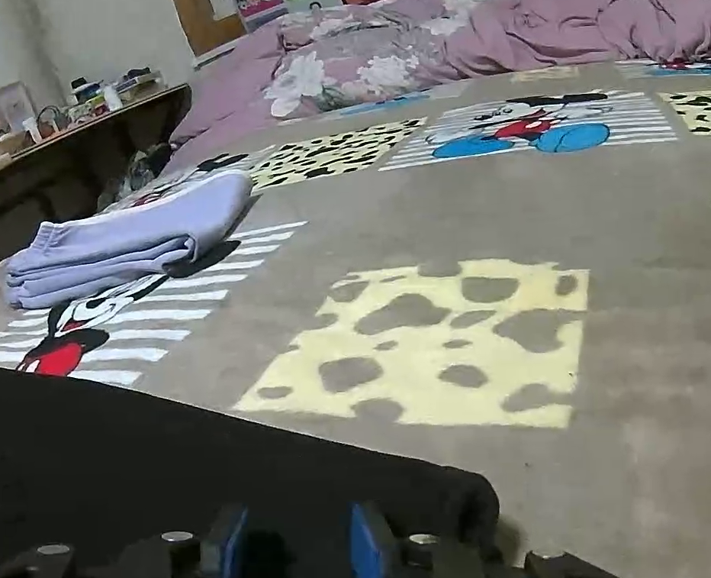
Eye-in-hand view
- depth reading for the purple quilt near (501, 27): 1179mm
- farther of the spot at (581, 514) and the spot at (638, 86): The spot at (638, 86)
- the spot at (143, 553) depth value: 79mm
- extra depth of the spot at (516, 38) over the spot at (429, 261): 825mm
